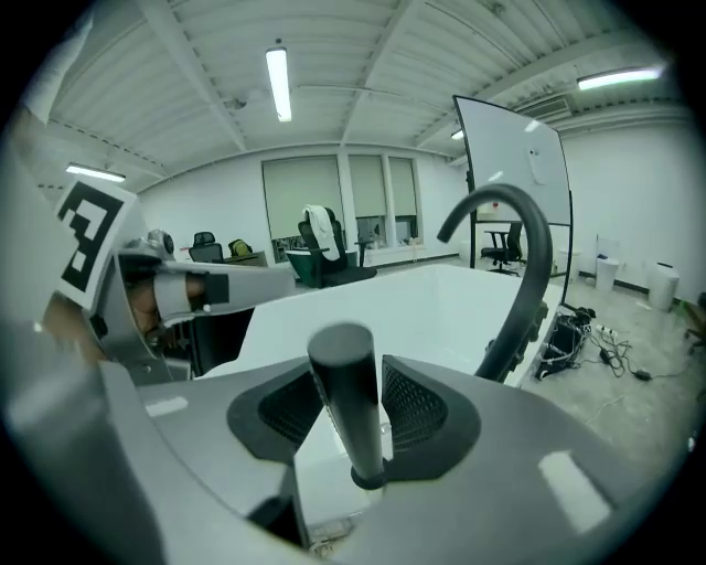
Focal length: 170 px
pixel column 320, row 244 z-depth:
167.1 centimeters.
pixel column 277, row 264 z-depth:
329.0 centimeters.
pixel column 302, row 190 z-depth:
307.5 centimeters.
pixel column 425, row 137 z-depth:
267.0 centimeters.
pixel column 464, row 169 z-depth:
346.1 centimeters.
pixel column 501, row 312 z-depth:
62.2 centimeters.
